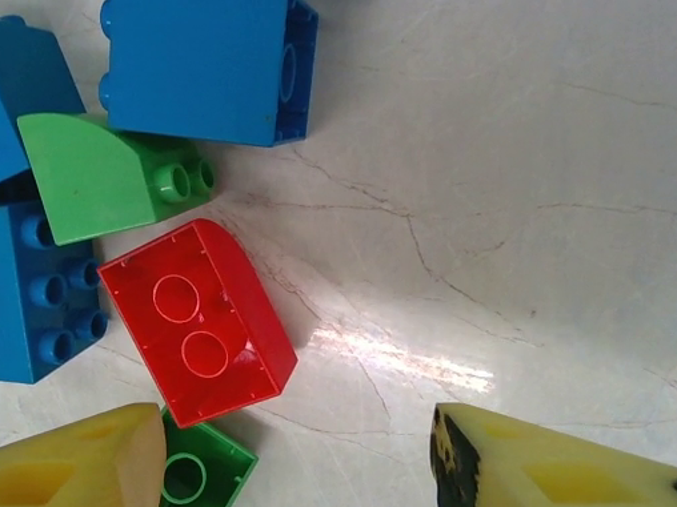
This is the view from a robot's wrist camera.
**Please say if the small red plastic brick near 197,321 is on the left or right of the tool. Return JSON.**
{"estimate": "left"}

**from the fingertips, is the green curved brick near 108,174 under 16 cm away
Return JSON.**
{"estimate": true}

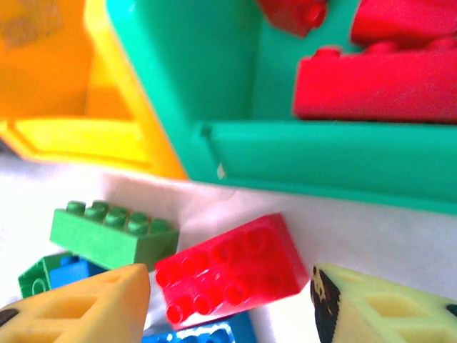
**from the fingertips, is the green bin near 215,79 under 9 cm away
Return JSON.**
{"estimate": true}

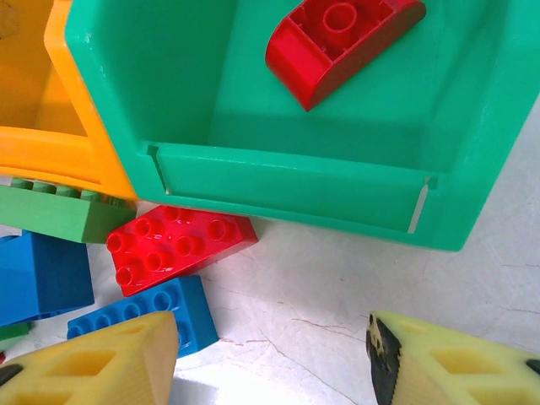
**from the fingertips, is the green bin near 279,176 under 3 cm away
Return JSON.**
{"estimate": false}

